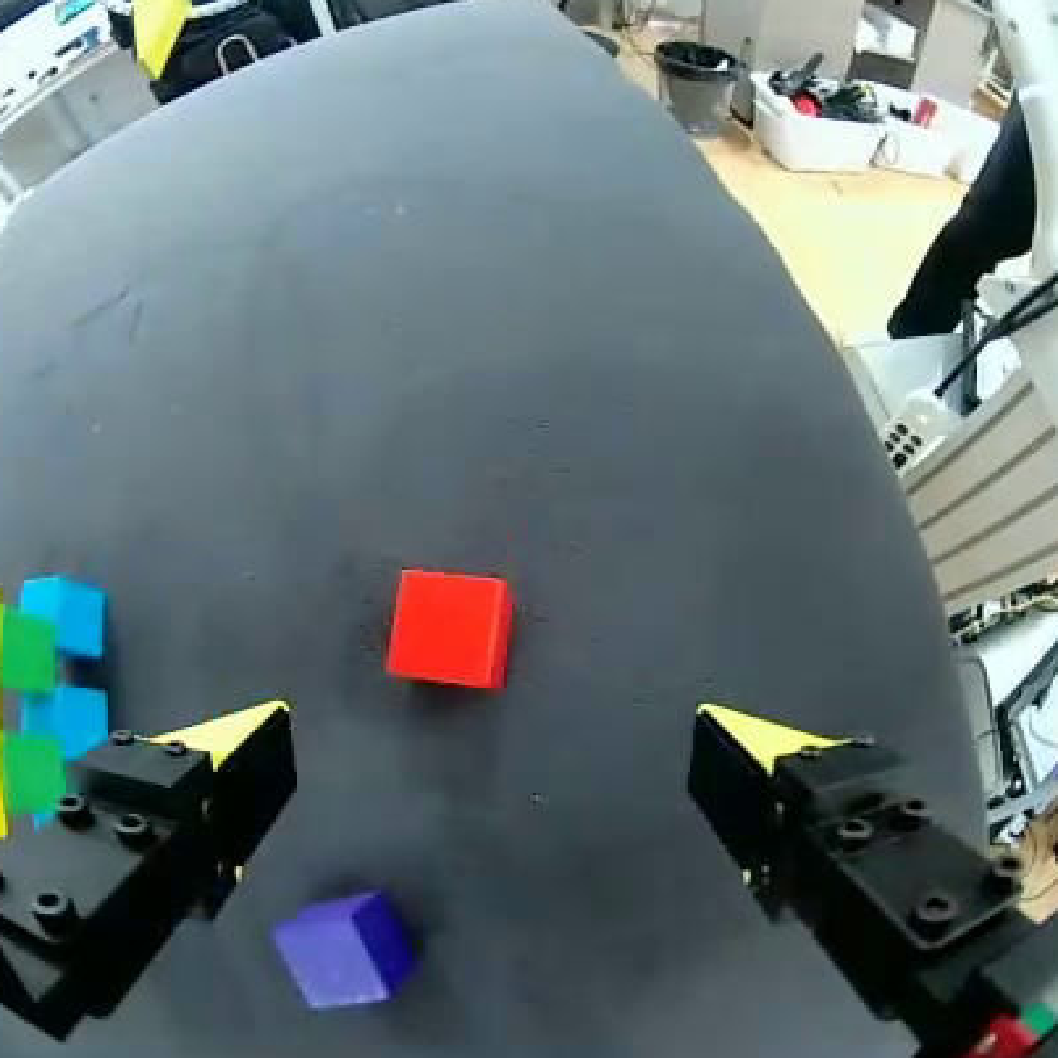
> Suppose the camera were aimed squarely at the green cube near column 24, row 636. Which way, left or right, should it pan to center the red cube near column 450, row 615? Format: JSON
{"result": "right"}
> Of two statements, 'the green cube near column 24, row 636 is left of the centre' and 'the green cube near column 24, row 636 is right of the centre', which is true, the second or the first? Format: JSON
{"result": "the first"}
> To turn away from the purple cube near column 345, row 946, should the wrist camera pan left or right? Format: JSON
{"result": "right"}
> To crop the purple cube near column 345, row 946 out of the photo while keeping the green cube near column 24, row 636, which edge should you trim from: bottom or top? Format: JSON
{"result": "bottom"}
